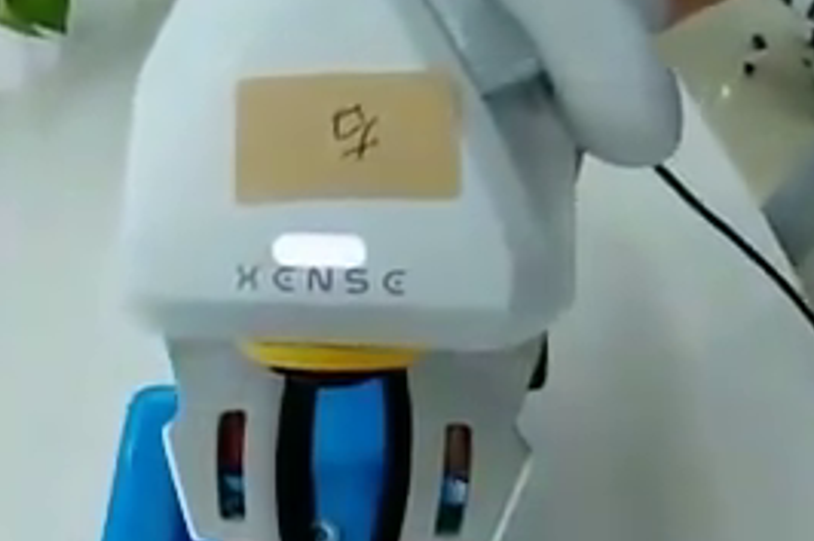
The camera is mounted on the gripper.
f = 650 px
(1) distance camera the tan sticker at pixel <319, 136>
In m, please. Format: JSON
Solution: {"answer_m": 0.069}
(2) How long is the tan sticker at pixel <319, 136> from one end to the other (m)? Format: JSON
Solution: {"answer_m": 0.025}
